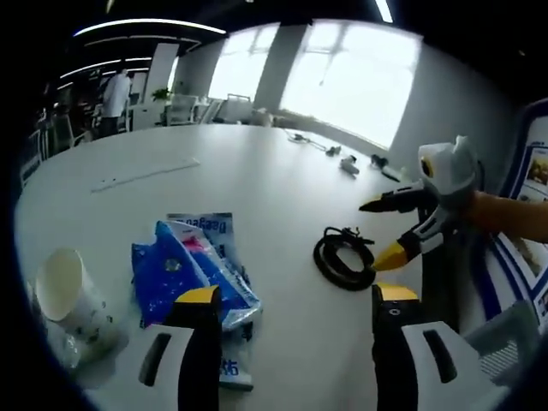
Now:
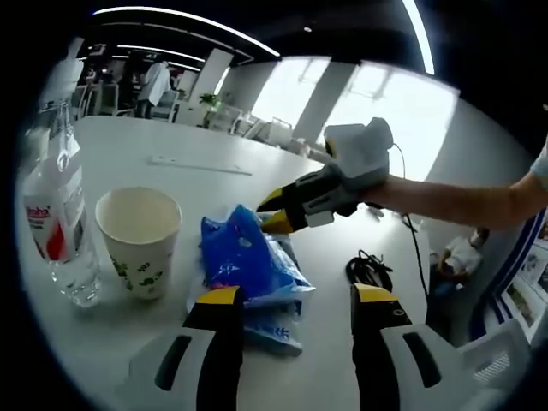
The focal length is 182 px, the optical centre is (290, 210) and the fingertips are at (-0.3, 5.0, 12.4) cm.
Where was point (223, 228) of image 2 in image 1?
[150, 252]
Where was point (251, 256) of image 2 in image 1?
[181, 281]
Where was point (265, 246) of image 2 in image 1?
[191, 264]
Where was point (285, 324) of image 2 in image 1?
[232, 355]
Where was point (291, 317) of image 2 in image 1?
[237, 345]
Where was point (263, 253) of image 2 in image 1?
[191, 274]
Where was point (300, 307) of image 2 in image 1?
[250, 329]
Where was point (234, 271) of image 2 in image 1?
[162, 305]
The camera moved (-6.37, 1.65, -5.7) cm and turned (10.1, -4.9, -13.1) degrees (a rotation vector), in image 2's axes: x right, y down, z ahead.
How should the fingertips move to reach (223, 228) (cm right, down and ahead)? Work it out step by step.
Same point in image 1: (150, 252)
Lens distortion: too large to triangulate
Estimated depth ≈ 20.9 cm
Right of the camera ≈ -8.2 cm
Down from the camera ≈ 2.1 cm
Offset = (right, down, depth) - fingertips = (-8.2, 2.1, 20.9) - (-0.3, 5.0, 12.4) = (-7.9, -2.9, 8.5) cm
Between the fingers? no
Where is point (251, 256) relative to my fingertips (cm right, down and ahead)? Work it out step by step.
Same point in image 1: (181, 281)
Lens distortion: too large to triangulate
Estimated depth ≈ 19.0 cm
Right of the camera ≈ -4.3 cm
Down from the camera ≈ 5.0 cm
Offset = (right, down, depth) - fingertips = (-4.3, 5.0, 19.0) - (-0.3, 5.0, 12.4) = (-4.0, 0.0, 6.6) cm
Between the fingers? no
